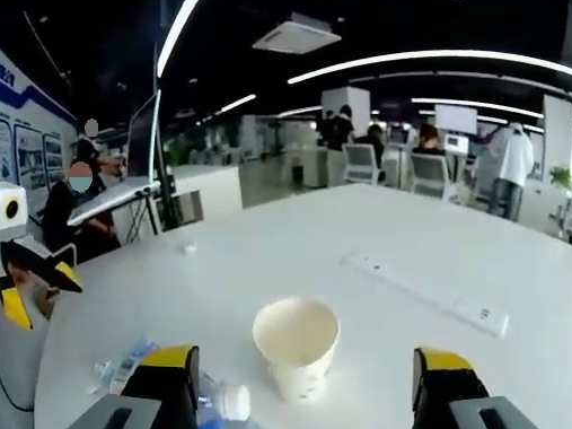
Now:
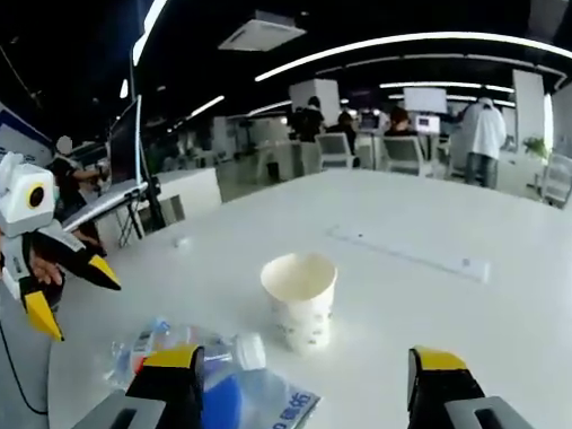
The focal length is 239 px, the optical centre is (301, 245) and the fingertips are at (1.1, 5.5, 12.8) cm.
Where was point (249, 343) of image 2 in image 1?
[233, 393]
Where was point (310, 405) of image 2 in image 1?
out of view
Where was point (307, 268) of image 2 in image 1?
[306, 322]
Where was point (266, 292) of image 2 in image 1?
[257, 347]
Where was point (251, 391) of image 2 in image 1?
out of view
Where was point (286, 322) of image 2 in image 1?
[276, 377]
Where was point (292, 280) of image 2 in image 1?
[288, 336]
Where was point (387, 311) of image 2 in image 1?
[392, 365]
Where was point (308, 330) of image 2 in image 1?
[300, 387]
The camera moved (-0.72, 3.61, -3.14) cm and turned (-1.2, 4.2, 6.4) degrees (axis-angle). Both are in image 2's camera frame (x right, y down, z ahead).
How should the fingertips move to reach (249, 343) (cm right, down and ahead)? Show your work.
In image 1: (233, 393)
Lens distortion: too large to triangulate
Depth by eye ~ 17.4 cm
Right of the camera ~ -4.1 cm
Down from the camera ~ 7.7 cm
Offset = (right, down, depth) - fingertips = (-4.1, 7.7, 17.4) - (1.1, 5.5, 12.8) = (-5.2, 2.2, 4.6) cm
Would closing now pinch that exact spot? no
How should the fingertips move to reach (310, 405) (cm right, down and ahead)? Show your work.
In image 1: out of view, so can't triangulate
Depth by eye ~ 15.3 cm
Right of the camera ~ 0.7 cm
Down from the camera ~ 12.3 cm
Offset = (right, down, depth) - fingertips = (0.7, 12.3, 15.3) - (1.1, 5.5, 12.8) = (-0.4, 6.8, 2.5) cm
Would closing now pinch that exact spot? no
